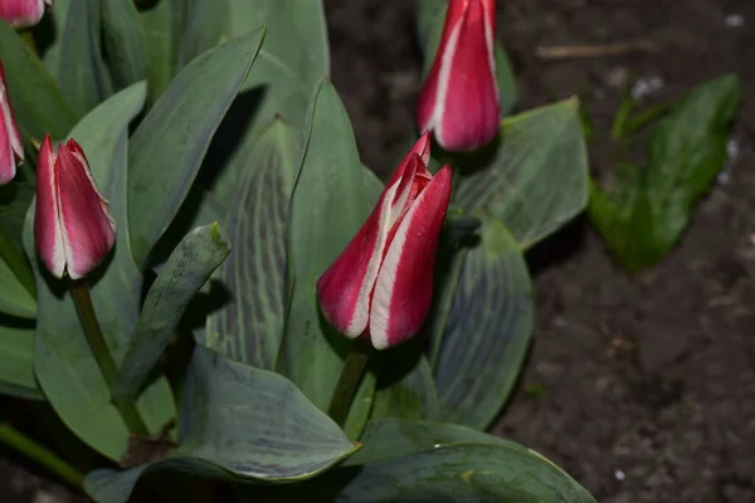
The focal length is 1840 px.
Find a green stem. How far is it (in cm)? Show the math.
Pixel: (105, 355)
Endpoints: (73, 281), (137, 434)
Span in the image = √((137 − 73)² + (434 − 281)²) = 166 px
Actual span ≈ 5.1 cm
Distance = focal length × actual span / span in the image = 1840 × 5.1 / 166 = 56.5 cm
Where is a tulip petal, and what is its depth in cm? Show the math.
Pixel: (368, 253)
Endpoints: (332, 323), (420, 140)
Span in the image = √((420 − 332)² + (323 − 140)²) = 203 px
Actual span ≈ 5.4 cm
Distance = focal length × actual span / span in the image = 1840 × 5.4 / 203 = 48.9 cm
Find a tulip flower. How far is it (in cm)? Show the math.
Pixel: (390, 257)
Endpoints: (352, 337), (428, 136)
Span in the image = √((428 − 352)² + (337 − 136)²) = 215 px
Actual span ≈ 5.6 cm
Distance = focal length × actual span / span in the image = 1840 × 5.6 / 215 = 47.9 cm
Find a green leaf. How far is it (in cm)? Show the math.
Pixel: (107, 298)
Endpoints: (92, 445), (111, 98)
Span in the image = √((111 − 92)² + (445 − 98)²) = 348 px
Actual span ≈ 10.8 cm
Distance = focal length × actual span / span in the image = 1840 × 10.8 / 348 = 57.1 cm
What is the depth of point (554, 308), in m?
0.789
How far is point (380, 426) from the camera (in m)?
0.577
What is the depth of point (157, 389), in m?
0.609
